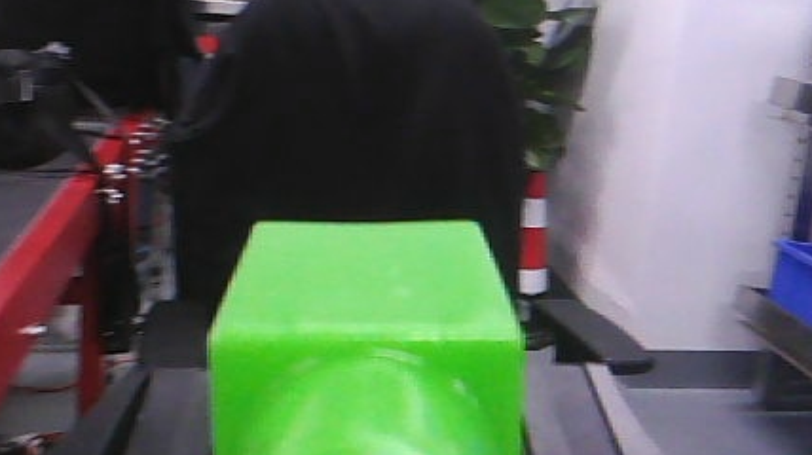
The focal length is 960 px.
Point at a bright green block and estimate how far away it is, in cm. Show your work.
Location: (369, 351)
Opposite edges: (215, 440), (520, 440)
Size in pixels = 520 − 215 = 305 px
Physical size ≈ 2.9 cm
Distance = focal length × physical size ÷ size in pixels = 960 × 2.9 ÷ 305 = 9.1 cm
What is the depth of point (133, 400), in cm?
10.5
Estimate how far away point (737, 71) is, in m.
2.302
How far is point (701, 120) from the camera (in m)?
2.324
